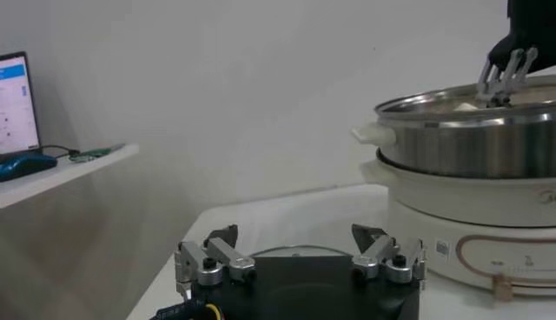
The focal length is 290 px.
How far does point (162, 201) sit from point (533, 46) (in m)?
0.789

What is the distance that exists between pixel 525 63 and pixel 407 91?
414 millimetres

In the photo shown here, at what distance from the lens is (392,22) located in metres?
0.644

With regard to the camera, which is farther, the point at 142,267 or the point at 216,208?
the point at 142,267

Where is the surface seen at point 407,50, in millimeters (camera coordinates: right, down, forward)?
(295, -258, 657)

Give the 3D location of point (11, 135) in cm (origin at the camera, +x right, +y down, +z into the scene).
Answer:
(-62.6, -6.4, 65.8)

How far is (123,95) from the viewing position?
0.712m

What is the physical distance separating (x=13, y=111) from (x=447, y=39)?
1.016m

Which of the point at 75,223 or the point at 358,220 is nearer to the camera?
the point at 358,220

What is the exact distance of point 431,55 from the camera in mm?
657

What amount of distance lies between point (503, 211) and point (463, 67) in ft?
1.621

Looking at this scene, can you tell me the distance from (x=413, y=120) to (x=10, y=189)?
0.519 m

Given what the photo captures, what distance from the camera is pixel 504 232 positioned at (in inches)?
11.87

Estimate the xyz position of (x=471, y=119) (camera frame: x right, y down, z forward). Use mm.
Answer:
(189, -43, 281)

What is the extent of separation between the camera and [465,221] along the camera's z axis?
322 millimetres

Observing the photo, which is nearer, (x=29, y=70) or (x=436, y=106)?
(x=436, y=106)

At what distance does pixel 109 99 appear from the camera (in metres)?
0.716

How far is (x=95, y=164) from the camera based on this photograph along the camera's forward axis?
19.55 inches

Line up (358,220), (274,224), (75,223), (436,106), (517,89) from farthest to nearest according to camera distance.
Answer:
(75,223), (274,224), (358,220), (436,106), (517,89)

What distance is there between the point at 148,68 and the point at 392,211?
636 millimetres

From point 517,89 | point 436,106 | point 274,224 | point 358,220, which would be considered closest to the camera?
point 517,89

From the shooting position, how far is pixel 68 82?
2.329ft

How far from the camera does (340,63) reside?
0.672 meters
